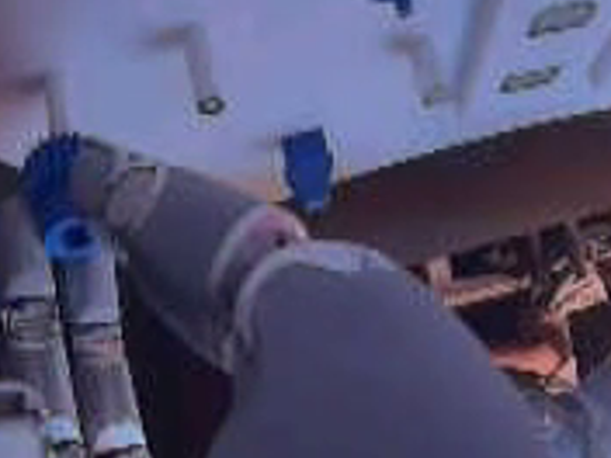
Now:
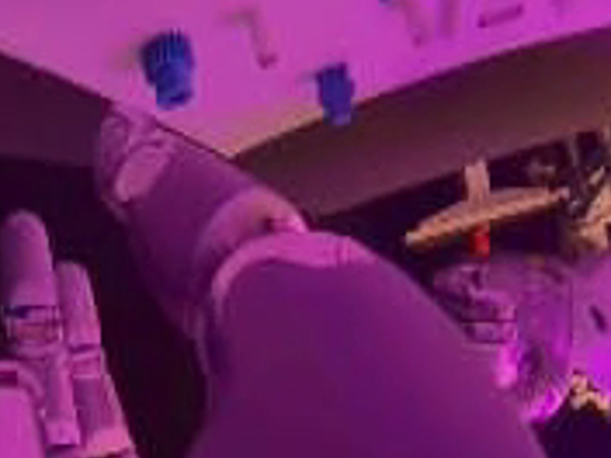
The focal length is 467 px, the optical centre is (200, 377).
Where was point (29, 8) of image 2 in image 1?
out of view
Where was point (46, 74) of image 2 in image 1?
out of view
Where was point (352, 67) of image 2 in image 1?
[330, 134]
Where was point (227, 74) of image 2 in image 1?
[153, 125]
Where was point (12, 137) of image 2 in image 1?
out of view
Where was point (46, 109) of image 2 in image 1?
out of view
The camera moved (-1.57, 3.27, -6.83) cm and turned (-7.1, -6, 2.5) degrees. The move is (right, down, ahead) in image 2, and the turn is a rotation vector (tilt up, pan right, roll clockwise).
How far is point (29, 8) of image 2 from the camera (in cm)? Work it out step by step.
Match in image 1: out of view, so can't triangulate
Depth by eye: about 13.6 cm
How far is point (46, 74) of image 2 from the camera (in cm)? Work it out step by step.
Match in image 1: out of view, so can't triangulate
Depth by eye: about 17.7 cm
